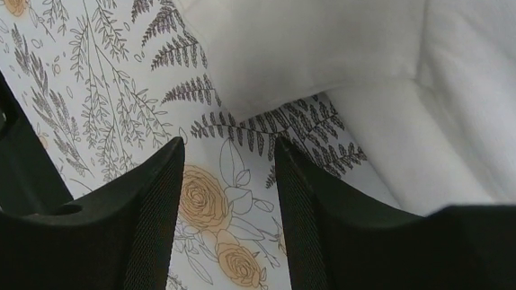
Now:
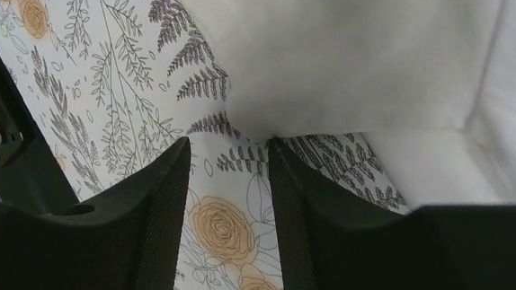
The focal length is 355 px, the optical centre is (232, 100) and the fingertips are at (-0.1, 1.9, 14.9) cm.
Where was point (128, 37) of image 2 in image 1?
[103, 9]
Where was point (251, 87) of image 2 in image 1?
[226, 57]
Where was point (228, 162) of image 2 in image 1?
[201, 128]
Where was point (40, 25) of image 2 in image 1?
[19, 3]
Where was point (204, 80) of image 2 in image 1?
[176, 48]
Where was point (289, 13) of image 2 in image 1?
out of view
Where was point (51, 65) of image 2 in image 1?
[31, 42]
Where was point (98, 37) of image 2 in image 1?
[75, 11]
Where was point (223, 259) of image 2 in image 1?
[200, 227]
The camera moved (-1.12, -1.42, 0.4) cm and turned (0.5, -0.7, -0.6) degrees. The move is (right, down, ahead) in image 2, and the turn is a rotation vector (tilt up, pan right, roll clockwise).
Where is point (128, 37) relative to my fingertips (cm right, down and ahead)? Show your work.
Match in image 1: (103, 9)
Lens distortion: small
Without the rotation = (103, 9) rotated by (-0.5, 0.7, 0.6) degrees = (109, 11)
Parallax in y = 11 − 37 = -26 px
Pixels from centre = 11 − 100 = -89 px
Depth = (focal length × move down − pixels from centre × move ahead) ÷ parallax = (355 × (-1.42) − (-89) × 0.4) ÷ (-26) = (-504.1 − (-35.6)) ÷ (-26) = -468.5 ÷ (-26) = 18.0 cm
Right of the camera = (x − centre x) × depth ÷ focal length = (128 − 232) × 18.0 ÷ 355 = -5.3 cm
Down from the camera = (y − centre y) × depth ÷ focal length = (37 − 100) × 18.0 ÷ 355 = -3.2 cm
Offset = (right, down, depth) − fingertips = (-5.3, -3.2, 18.0) − (-0.1, 1.9, 14.9) = (-5.2, -5.1, 3.1) cm
Between the fingers? no
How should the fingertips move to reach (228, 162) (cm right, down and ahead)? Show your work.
Match in image 1: (201, 128)
Lens distortion: small
Without the rotation = (201, 128) rotated by (-0.5, 0.7, 0.6) degrees = (205, 131)
Parallax in y = 131 − 162 = -31 px
Pixels from centre = 131 − 100 = 31 px
Depth = (focal length × move down − pixels from centre × move ahead) ÷ parallax = (355 × (-1.42) − 31 × 0.4) ÷ (-31) = (-504.1 − 12.4) ÷ (-31) = -516.5 ÷ (-31) = 16.7 cm
Right of the camera = (x − centre x) × depth ÷ focal length = (228 − 232) × 16.7 ÷ 355 = -0.2 cm
Down from the camera = (y − centre y) × depth ÷ focal length = (162 − 100) × 16.7 ÷ 355 = 2.9 cm
Offset = (right, down, depth) − fingertips = (-0.2, 2.9, 16.7) − (-0.1, 1.9, 14.9) = (-0.1, 1.0, 1.8) cm
Between the fingers? no
